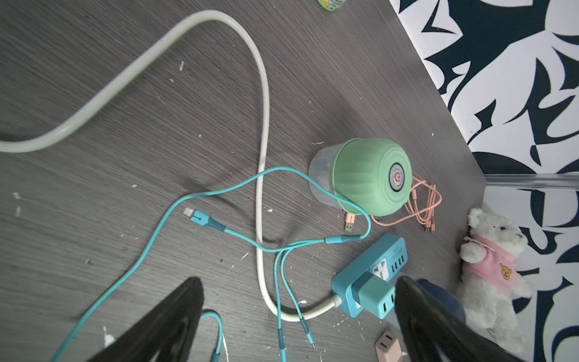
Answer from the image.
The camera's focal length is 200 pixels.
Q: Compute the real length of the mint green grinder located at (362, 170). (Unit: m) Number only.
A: 0.108
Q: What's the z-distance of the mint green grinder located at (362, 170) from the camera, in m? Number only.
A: 0.206
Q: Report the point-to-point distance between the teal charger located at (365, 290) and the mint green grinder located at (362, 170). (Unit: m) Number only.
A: 0.171
